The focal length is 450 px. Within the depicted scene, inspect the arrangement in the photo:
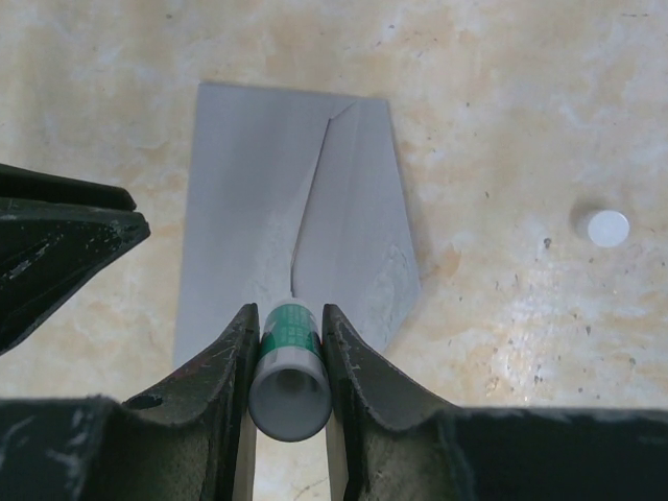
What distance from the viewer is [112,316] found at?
0.34m

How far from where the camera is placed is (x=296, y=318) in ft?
0.45

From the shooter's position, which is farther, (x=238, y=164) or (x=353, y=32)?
(x=238, y=164)

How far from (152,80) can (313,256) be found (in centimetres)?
16.8

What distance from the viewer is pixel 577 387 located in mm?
277

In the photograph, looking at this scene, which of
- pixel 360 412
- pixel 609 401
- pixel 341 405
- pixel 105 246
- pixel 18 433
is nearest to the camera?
pixel 18 433

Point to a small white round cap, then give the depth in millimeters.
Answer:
[607,227], 247 millimeters

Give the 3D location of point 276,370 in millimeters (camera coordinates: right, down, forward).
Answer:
(-14, 28, 106)

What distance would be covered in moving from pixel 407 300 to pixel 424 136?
0.334ft

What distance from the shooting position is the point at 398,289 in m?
0.29

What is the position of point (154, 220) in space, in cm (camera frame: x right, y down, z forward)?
(-13.1, -2.2, 32.1)

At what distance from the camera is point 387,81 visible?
0.918 ft

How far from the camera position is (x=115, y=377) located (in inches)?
13.49

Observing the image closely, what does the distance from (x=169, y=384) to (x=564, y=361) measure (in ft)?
0.86

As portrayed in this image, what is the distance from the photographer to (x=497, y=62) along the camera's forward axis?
26.7 centimetres

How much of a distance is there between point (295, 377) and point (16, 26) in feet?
1.24

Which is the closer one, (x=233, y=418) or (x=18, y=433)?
(x=18, y=433)

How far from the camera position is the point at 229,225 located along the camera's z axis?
1.016ft
